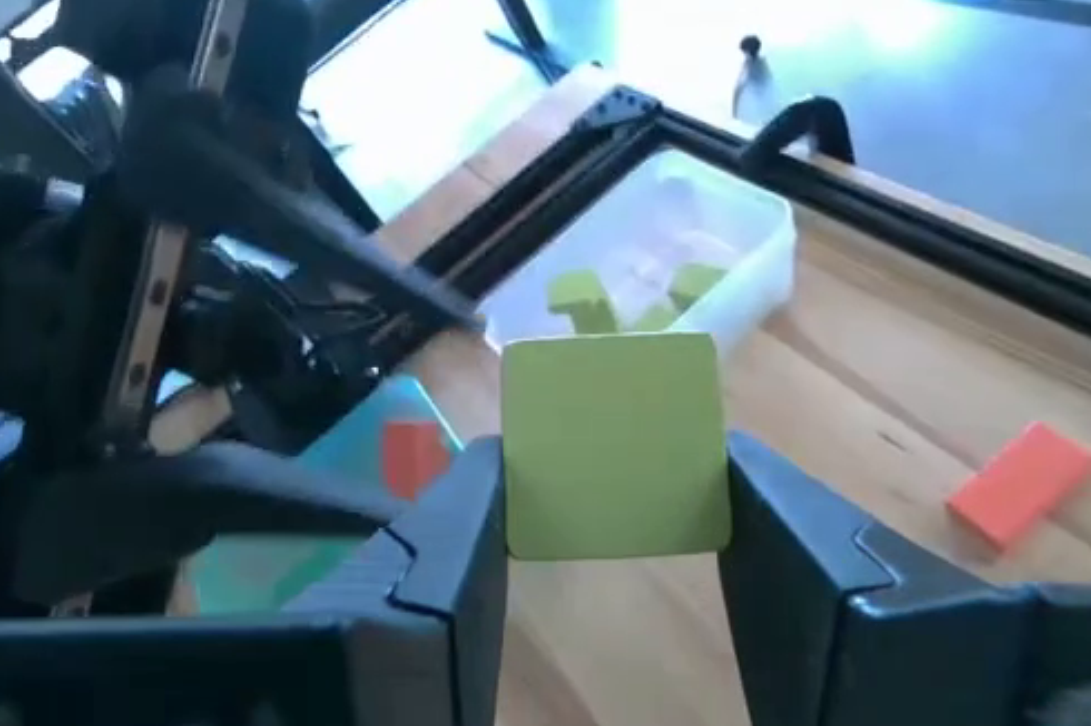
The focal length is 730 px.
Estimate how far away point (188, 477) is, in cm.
15.6
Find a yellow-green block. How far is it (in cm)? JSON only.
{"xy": [613, 442], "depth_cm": 9.8}
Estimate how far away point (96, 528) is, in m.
0.151
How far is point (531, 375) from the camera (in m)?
0.102
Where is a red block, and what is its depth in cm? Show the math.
Pixel: (1023, 486)
Opposite edges: (974, 530), (1077, 439)
Size in the image = √((1077 − 974)² + (530 − 439)²) = 137 px
True size ≈ 6.6 cm
Distance from the camera = focal length × true size ÷ size in the image = 730 × 6.6 ÷ 137 = 35.2 cm
